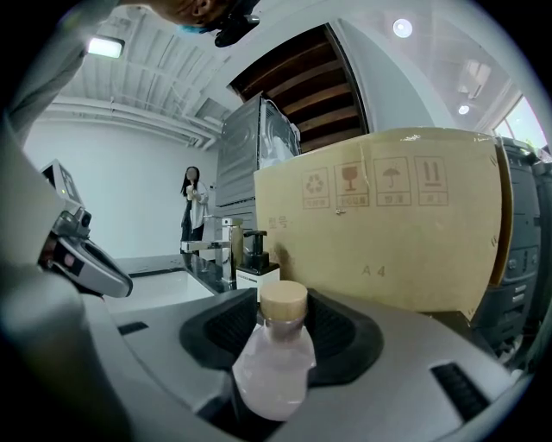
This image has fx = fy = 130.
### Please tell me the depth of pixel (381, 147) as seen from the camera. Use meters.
~0.144 metres

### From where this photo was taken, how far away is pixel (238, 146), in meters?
~0.809 metres

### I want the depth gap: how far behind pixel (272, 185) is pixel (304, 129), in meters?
~1.165 metres

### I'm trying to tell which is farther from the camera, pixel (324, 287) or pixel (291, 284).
pixel (324, 287)

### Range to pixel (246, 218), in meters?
~0.741 metres

